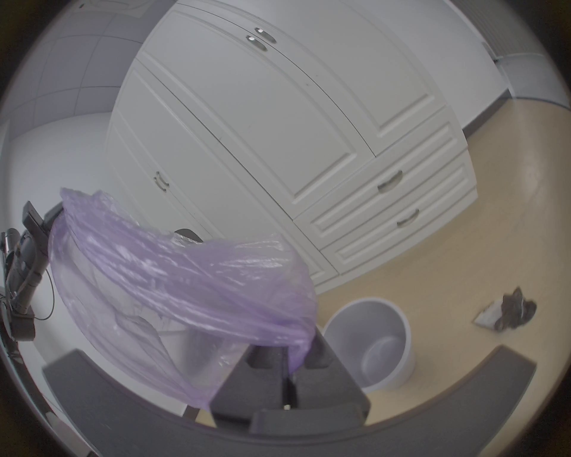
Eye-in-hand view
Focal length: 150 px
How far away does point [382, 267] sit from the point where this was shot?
About 65.2 centimetres from the camera.

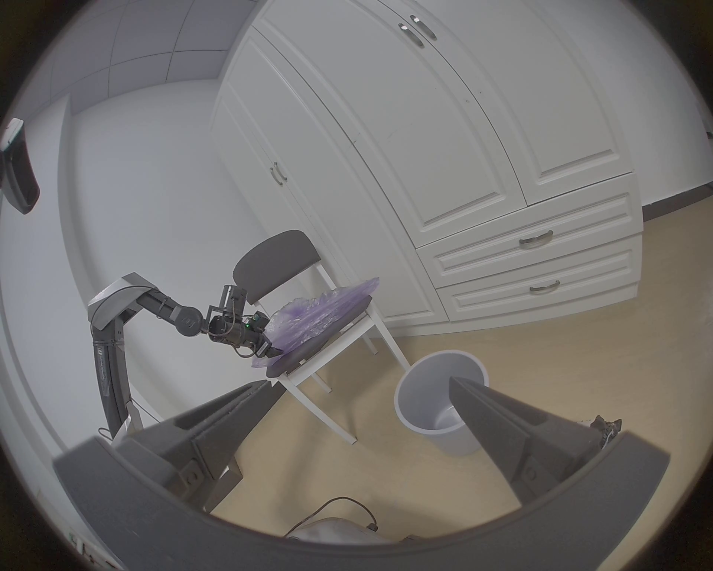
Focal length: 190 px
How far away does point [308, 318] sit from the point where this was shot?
About 53.8 centimetres from the camera.

